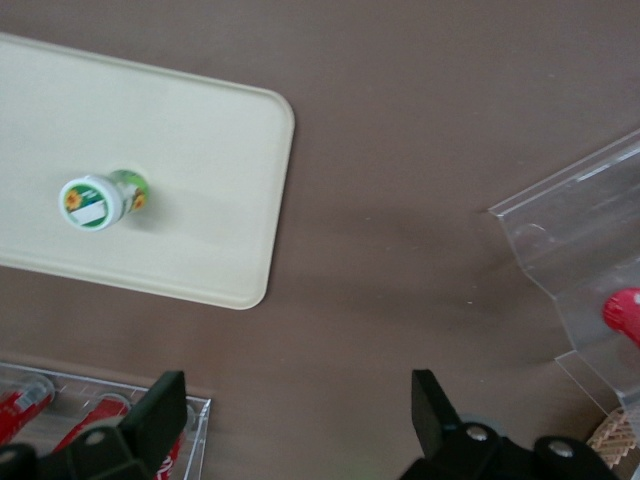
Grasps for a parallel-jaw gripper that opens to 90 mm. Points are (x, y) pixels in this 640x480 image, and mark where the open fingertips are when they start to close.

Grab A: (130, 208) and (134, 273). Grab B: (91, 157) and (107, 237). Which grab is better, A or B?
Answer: B

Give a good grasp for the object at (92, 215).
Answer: [[85, 165], [119, 232]]

